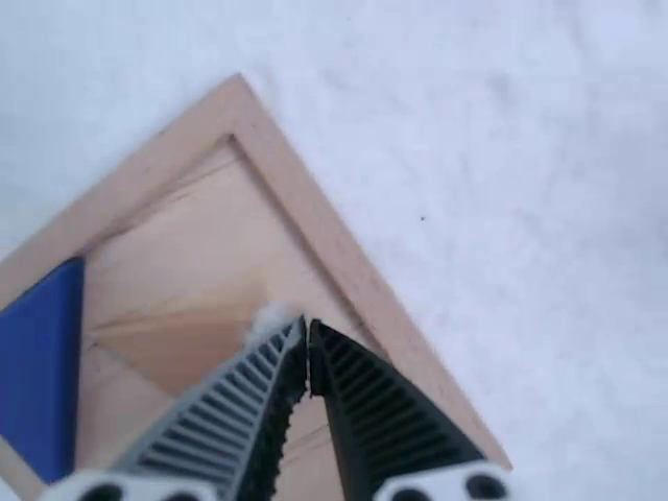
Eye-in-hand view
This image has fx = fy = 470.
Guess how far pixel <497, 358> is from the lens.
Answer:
Approximately 0.132 m.
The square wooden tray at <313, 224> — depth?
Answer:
Roughly 0.123 m from the viewpoint.
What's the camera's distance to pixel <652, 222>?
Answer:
About 0.128 m.
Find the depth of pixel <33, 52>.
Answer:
I'd say 0.122 m.
